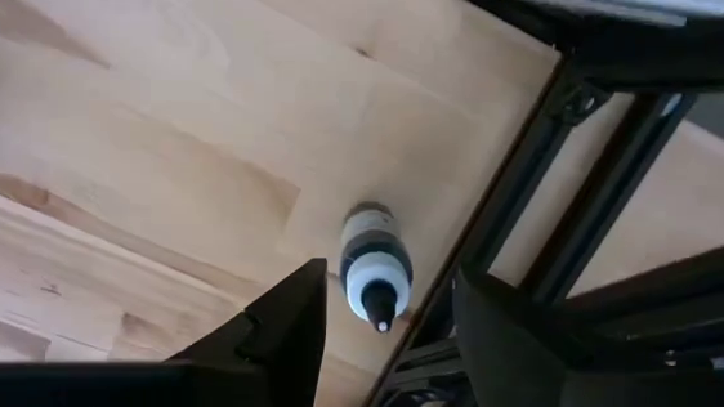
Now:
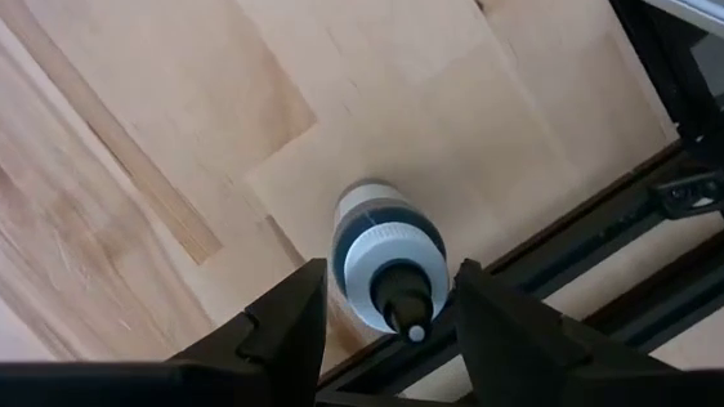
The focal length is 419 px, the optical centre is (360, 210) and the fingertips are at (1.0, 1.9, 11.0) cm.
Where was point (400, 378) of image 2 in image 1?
[444, 324]
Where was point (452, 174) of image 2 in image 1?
[411, 171]
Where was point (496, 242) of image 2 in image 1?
[465, 203]
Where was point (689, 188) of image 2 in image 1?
[575, 99]
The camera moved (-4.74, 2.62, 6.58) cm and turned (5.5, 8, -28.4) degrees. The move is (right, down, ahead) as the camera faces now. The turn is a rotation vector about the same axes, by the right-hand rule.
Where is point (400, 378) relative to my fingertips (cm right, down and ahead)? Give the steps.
Same point in image 1: (444, 324)
Lens distortion: small
Without the rotation = (444, 324) rotated by (-5.5, -8, 28.4) degrees = (313, 379)
Shift in x = 313 − 400 = -87 px
Pixels from centre = 313 − 360 = -47 px
Depth = (focal length × move right − pixels from centre × move ahead) ÷ shift = (419 × (-4.74) − (-47) × 6.58) ÷ (-87) = (-1986.06 − (-309.26)) ÷ (-87) = -1676.8 ÷ (-87) = 19.3 cm
Right of the camera = (x − centre x) × depth ÷ focal length = (400 − 360) × 19.3 ÷ 419 = 1.8 cm
Down from the camera = (y − centre y) × depth ÷ focal length = (378 − 210) × 19.3 ÷ 419 = 7.7 cm
From the fingertips = (right, down, depth) − fingertips = (1.8, 7.7, 19.3) − (1.0, 1.9, 11.0) = (0.8, 5.8, 8.3) cm
If I closed now, would that point be between the fingertips? no
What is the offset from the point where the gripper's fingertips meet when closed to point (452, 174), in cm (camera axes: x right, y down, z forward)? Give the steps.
Same point in image 1: (411, 171)
Lens distortion: small
Without the rotation = (411, 171) rotated by (-5.5, -8, 28.4) degrees = (357, 224)
Shift in x = 357 − 452 = -95 px
Pixels from centre = 357 − 360 = -3 px
Depth = (focal length × move right − pixels from centre × move ahead) ÷ shift = (419 × (-4.74) − (-3) × 6.58) ÷ (-95) = (-1986.06 − (-19.74)) ÷ (-95) = -1966.32 ÷ (-95) = 20.7 cm
Right of the camera = (x − centre x) × depth ÷ focal length = (452 − 360) × 20.7 ÷ 419 = 4.5 cm
Down from the camera = (y − centre y) × depth ÷ focal length = (174 − 210) × 20.7 ÷ 419 = -1.8 cm
From the fingertips = (right, down, depth) − fingertips = (4.5, -1.8, 20.7) − (1.0, 1.9, 11.0) = (3.5, -3.7, 9.7) cm
If I closed now, would that point be between the fingertips? no
